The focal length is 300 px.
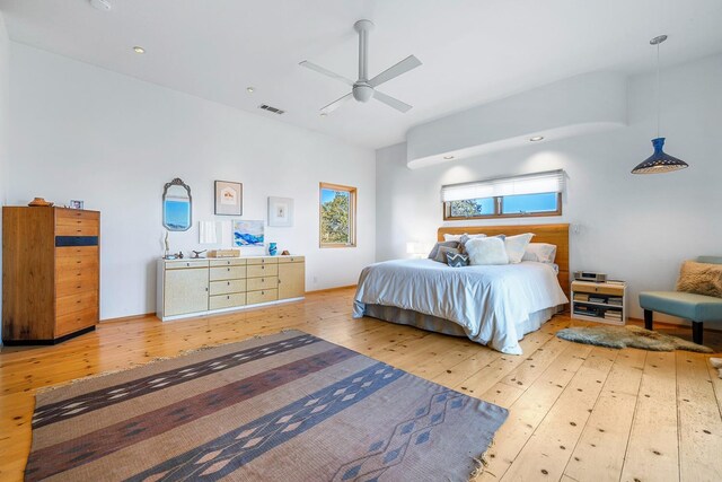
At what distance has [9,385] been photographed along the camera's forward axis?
2.17 m

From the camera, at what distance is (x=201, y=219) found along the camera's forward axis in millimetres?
4469

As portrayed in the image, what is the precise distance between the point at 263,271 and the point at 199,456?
337 centimetres

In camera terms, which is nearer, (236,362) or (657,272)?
(236,362)

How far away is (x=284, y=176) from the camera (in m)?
5.43

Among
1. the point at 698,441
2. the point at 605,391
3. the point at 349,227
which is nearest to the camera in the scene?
the point at 698,441

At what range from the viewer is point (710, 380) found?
2.23 metres

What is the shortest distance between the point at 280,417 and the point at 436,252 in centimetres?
340

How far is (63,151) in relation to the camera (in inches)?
136

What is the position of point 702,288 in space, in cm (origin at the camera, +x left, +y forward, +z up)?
(-355, 312, -49)

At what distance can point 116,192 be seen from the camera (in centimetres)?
378

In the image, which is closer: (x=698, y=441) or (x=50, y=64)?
(x=698, y=441)

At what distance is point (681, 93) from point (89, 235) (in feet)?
23.2

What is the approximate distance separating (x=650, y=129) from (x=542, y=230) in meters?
1.71

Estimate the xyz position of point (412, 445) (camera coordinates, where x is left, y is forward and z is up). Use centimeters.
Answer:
(-27, 155, -106)

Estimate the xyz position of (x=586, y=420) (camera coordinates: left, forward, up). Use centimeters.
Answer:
(-132, 176, -105)

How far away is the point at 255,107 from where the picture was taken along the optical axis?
4.74 meters

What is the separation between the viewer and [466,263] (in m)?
3.83

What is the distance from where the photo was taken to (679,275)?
3436 mm

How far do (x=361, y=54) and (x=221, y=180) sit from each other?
2897mm

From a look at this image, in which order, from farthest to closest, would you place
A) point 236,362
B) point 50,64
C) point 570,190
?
1. point 570,190
2. point 50,64
3. point 236,362

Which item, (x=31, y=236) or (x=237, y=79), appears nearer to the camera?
(x=31, y=236)

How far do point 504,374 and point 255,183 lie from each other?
443 cm
